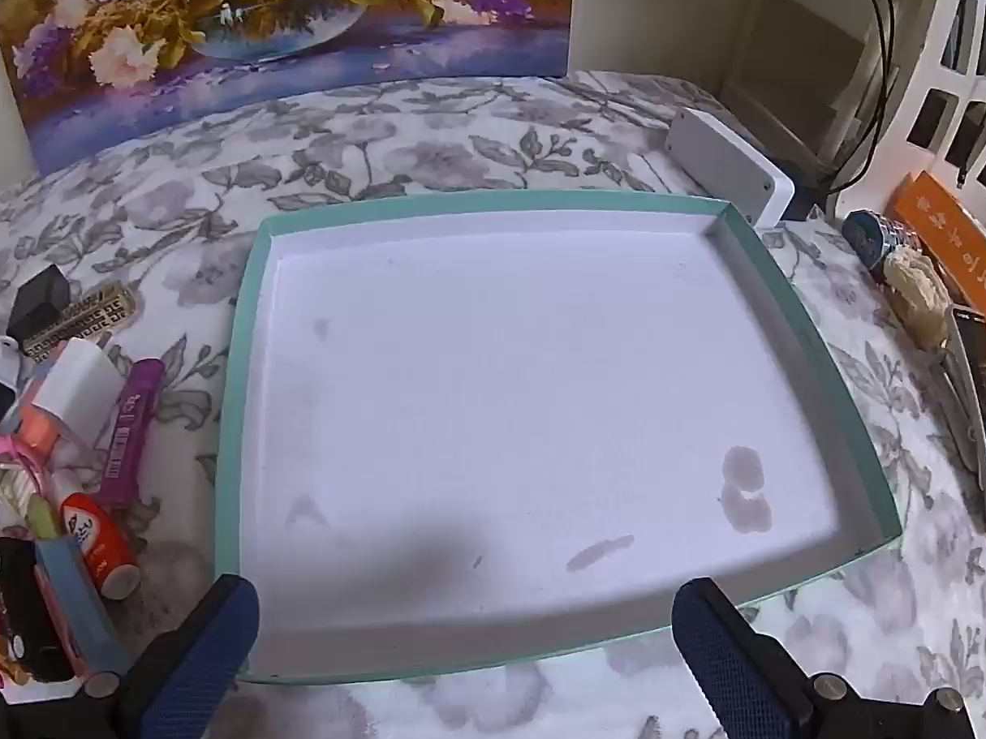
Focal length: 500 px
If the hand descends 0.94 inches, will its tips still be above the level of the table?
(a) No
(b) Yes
(b)
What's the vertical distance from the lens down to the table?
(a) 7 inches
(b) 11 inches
(a)
